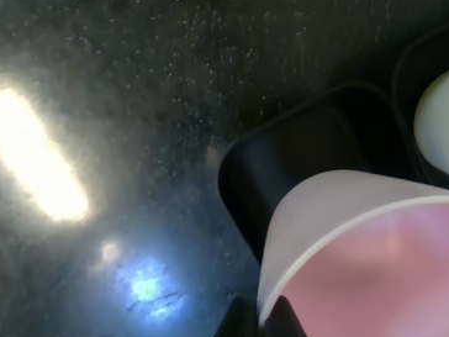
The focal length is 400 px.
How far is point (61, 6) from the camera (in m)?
0.19
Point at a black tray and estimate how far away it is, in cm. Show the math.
Location: (338, 132)
Edges: (227, 207), (396, 124)
Span in pixels = sqrt((396 - 227)^2 + (207 - 124)^2) = 188 px
True span: about 10.3 cm
Depth = focal length * true span / span in pixels = 400 * 10.3 / 188 = 21.9 cm
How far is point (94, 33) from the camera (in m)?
0.20
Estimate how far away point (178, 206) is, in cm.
21.9
